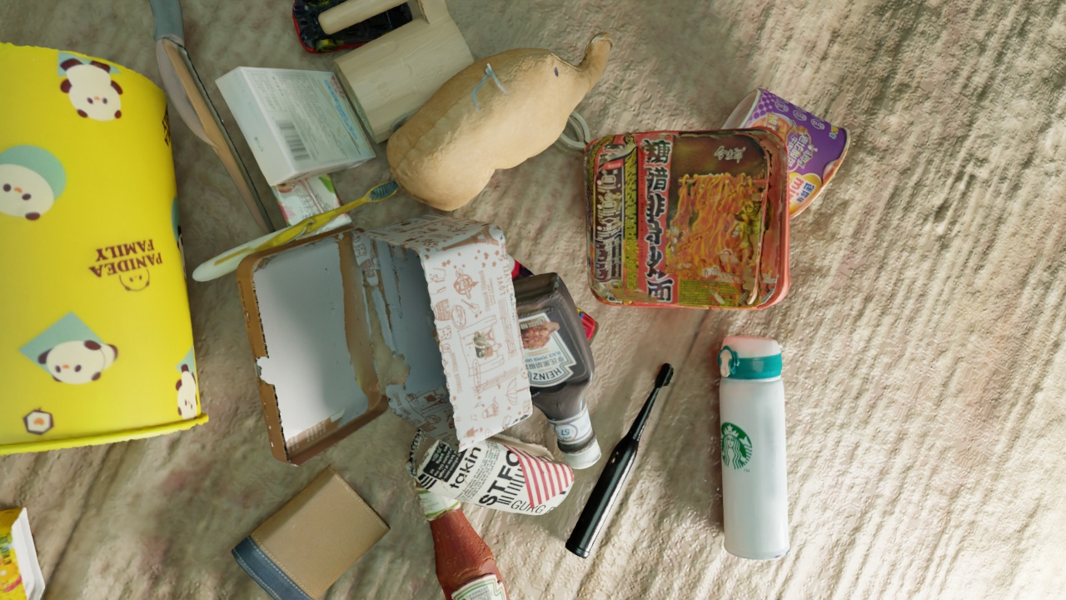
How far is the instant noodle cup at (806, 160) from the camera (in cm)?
75.9
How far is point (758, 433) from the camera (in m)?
0.752
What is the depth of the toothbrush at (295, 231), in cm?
63.2
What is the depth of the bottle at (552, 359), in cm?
70.3
